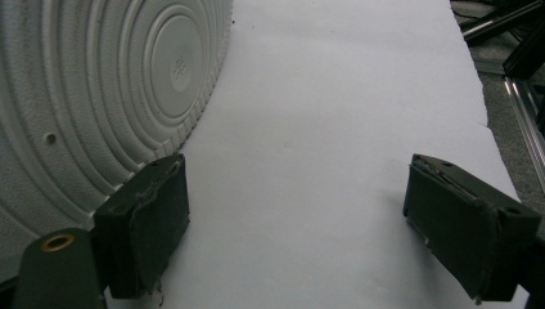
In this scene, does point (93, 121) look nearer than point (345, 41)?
Yes

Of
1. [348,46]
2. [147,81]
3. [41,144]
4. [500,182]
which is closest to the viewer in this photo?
[41,144]

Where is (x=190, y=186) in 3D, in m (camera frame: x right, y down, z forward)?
(-0.032, 0.013, 0.112)

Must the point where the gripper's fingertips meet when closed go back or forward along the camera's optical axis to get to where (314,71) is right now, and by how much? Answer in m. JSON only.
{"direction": "forward", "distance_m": 0.038}

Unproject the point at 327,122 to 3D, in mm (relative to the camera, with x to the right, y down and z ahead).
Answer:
(26, -14, 130)

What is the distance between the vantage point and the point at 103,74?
0.232 feet

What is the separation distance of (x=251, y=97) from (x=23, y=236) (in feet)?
0.331

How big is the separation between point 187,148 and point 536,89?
1.406 m

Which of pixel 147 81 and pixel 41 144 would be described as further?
pixel 147 81

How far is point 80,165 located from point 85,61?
2.6cm

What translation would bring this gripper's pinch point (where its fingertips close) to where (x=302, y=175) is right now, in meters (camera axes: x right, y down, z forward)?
(0.004, 0.002, 0.002)

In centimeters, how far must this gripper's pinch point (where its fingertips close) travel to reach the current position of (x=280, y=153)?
1.2

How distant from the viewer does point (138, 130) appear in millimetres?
90

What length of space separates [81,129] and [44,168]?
0.039 feet

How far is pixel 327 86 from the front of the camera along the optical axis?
14.4cm

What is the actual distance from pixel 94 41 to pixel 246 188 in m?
0.068

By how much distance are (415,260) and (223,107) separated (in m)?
0.102

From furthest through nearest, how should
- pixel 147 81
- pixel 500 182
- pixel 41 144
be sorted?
pixel 500 182 → pixel 147 81 → pixel 41 144

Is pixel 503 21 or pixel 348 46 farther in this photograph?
pixel 503 21

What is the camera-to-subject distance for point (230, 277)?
9.3 cm

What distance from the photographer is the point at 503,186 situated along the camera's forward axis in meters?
0.106

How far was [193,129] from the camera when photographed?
0.128 m

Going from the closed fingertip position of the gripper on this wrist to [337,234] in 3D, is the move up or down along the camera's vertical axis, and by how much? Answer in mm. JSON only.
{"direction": "down", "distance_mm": 23}

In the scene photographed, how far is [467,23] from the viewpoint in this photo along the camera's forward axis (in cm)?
123.2

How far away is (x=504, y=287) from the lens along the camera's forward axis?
0.208 ft

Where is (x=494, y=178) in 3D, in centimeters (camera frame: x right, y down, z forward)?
(8.9, 1.0, 11.1)

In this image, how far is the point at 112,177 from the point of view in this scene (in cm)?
8.4
